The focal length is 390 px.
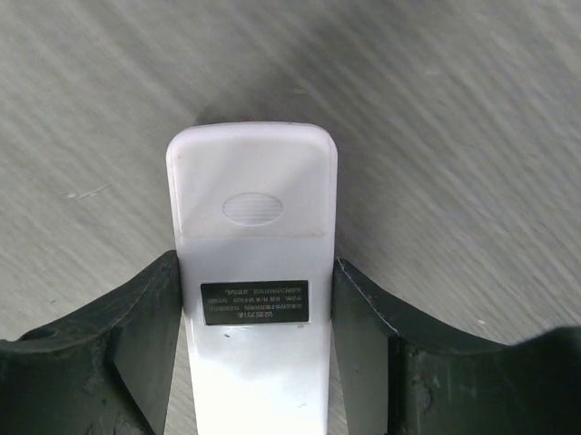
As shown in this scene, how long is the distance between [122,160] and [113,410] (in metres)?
0.097

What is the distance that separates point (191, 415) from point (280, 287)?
0.099 m

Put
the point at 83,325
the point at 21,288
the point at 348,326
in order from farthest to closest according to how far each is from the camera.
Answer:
the point at 21,288 > the point at 348,326 > the point at 83,325

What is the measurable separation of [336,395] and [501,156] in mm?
118

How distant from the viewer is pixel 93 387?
64 mm

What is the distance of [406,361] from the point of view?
69 millimetres

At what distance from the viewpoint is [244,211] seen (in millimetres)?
122

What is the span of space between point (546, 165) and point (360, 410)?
102 millimetres

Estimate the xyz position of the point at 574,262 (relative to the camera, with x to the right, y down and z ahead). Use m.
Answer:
(0.102, 0.016, 0.147)

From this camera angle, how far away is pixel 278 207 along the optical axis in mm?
122

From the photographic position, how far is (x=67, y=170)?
0.479 feet

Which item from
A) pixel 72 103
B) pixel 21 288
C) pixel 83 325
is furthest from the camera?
pixel 21 288

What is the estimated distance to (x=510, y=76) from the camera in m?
0.128

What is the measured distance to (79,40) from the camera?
130 mm

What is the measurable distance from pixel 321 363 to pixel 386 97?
0.312 feet

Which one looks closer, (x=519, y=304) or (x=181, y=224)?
(x=181, y=224)

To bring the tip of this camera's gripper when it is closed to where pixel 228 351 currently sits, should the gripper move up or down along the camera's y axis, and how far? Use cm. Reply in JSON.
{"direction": "down", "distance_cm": 3.0}

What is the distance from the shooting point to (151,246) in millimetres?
155

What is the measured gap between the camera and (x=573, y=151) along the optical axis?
134 mm

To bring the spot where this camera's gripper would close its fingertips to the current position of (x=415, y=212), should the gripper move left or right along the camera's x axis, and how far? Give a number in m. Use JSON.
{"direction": "right", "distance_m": 0.057}

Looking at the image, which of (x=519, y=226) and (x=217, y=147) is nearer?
(x=217, y=147)

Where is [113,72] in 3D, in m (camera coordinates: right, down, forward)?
(-0.062, -0.051, 0.133)

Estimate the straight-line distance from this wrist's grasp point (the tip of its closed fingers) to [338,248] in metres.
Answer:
0.031

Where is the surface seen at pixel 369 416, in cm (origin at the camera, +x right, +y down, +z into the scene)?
(1.8, 4.6, 9.2)

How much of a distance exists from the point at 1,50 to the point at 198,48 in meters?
0.072

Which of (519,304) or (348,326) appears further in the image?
(519,304)

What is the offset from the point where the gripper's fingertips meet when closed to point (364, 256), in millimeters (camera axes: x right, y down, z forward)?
(40, -2, 2)
